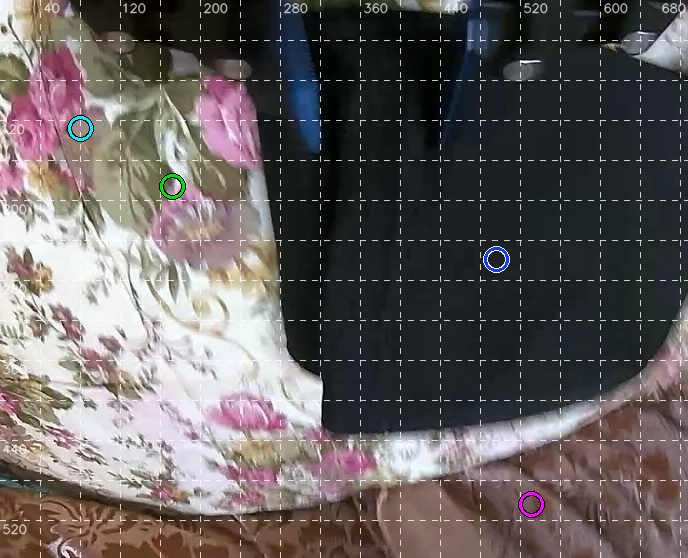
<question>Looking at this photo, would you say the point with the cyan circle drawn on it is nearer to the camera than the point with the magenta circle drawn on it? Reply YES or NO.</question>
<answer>YES</answer>
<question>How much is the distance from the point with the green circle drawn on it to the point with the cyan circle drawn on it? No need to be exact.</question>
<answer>2 in</answer>
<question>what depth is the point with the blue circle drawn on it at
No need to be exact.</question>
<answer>6 in</answer>
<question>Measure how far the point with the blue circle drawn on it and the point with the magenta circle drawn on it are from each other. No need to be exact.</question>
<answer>17 in</answer>
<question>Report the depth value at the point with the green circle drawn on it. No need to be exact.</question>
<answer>7 in</answer>
